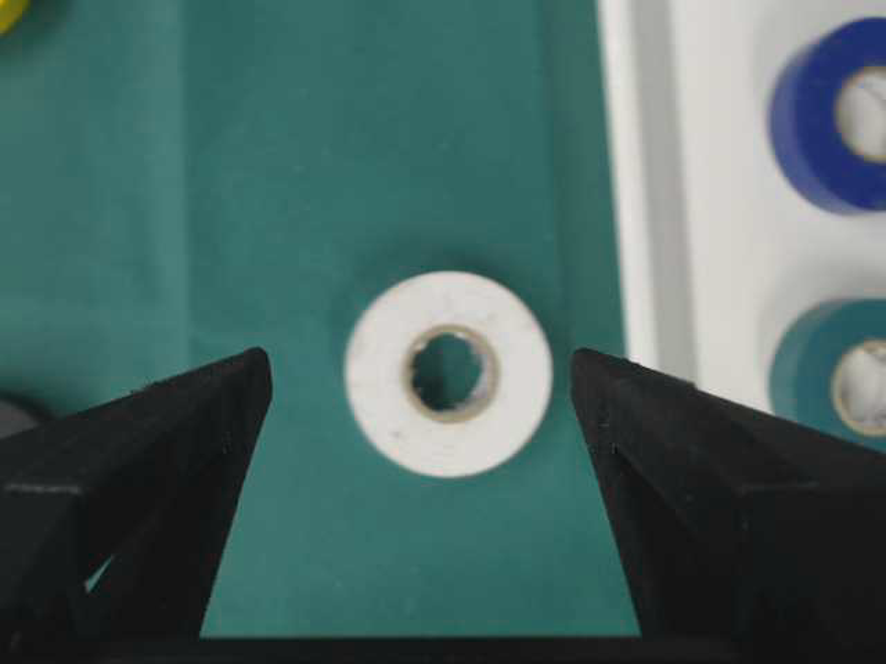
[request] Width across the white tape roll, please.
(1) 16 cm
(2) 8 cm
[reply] (2)
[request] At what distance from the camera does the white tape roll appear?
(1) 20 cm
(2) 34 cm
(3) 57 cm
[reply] (2)
